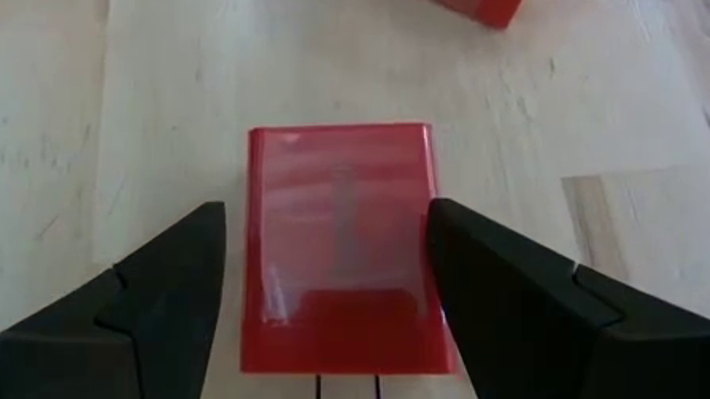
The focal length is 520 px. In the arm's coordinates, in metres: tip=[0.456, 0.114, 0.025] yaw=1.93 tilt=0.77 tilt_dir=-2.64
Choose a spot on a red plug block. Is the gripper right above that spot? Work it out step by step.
Red plug block: pixel (339, 248)
Where the gripper would land: (345, 245)
Offset right in the picture: about -0.001 m
Offset up in the picture: about -0.001 m
Picture right, in the arm's axes = (cos(yaw), sin(yaw)) = (cos(1.93), sin(1.93)) = (-0.352, 0.936)
Picture up, in the arm's axes = (-sin(yaw), cos(yaw)) = (-0.936, -0.352)
Move = offset right * picture right + offset up * picture up = -0.001 * (-0.352, 0.936) + (-0.001) * (-0.936, -0.352) = (0.001, -0.001) m
Target = tip + move = (0.456, 0.114) + (0.001, -0.001) = (0.457, 0.113) m
Distance to move = sqrt(0.001^2 + (-0.001)^2) = 0.001 m
Lined up (within 0.02 m)? 0.001 < 0.02, so yes
